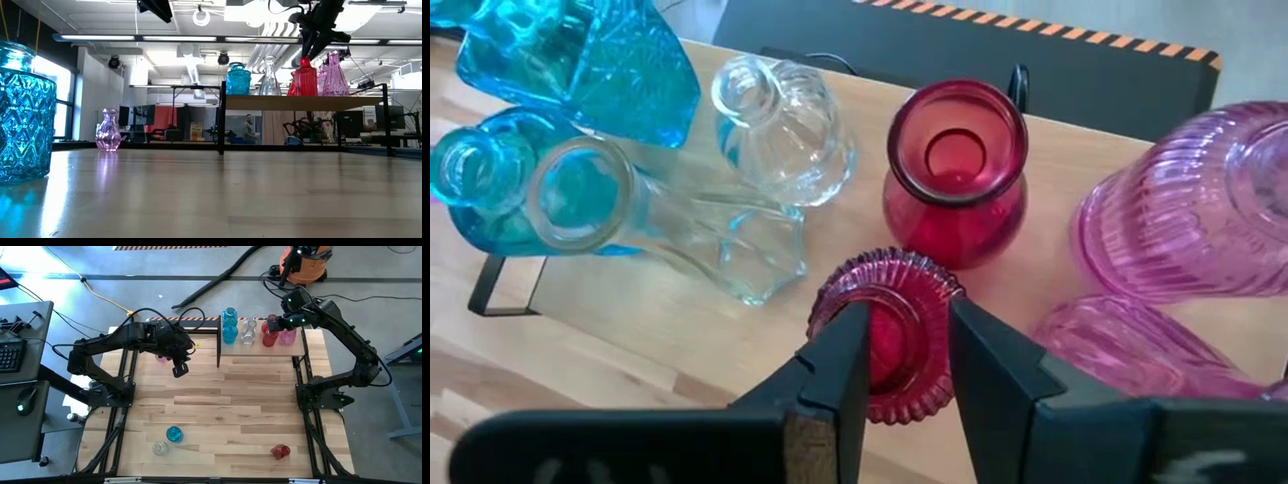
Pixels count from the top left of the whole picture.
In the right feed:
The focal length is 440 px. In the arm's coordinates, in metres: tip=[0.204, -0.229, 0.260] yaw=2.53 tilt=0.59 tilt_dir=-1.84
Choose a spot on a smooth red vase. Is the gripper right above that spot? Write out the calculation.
Smooth red vase: pixel (953, 174)
Spot straight below the gripper: (909, 315)
Error right in the image ≈ 0.012 m
Error up in the image ≈ 0.046 m
Image right, in the arm's axes = (cos(yaw), sin(yaw)) = (cos(2.53), sin(2.53)) = (-0.819, 0.574)
Image up, in the arm's axes = (-sin(yaw), cos(yaw)) = (-0.574, -0.819)
Move = error right × image right + error up × image up = 0.012 × (-0.819, 0.574) + 0.046 × (-0.574, -0.819) = (-0.036, -0.031) m
Goal = tip + move = (0.204, -0.229) + (-0.036, -0.031) = (0.168, -0.260) m
Length of the move = √((-0.036)² + (-0.031)²) = 0.048 m
Lined up (within 0.02 m)? 0.048 ≥ 0.02, so no
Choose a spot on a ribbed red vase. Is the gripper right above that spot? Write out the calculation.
Ribbed red vase: pixel (886, 333)
Spot straight below the gripper: (909, 315)
Error right in the image ≈ -0.005 m
Error up in the image ≈ -0.005 m
Image right, in the arm's axes = (cos(yaw), sin(yaw)) = (cos(2.53), sin(2.53)) = (-0.819, 0.574)
Image up, in the arm's axes = (-sin(yaw), cos(yaw)) = (-0.574, -0.819)
Move = error right × image right + error up × image up = -0.005 × (-0.819, 0.574) + (-0.005) × (-0.574, -0.819) = (0.007, 0.001) m
Goal = tip + move = (0.204, -0.229) + (0.007, 0.001) = (0.211, -0.228) m
Length of the move = √(0.007² + 0.001²) = 0.007 m
Lined up (within 0.02 m)? 0.007 < 0.02, so yes
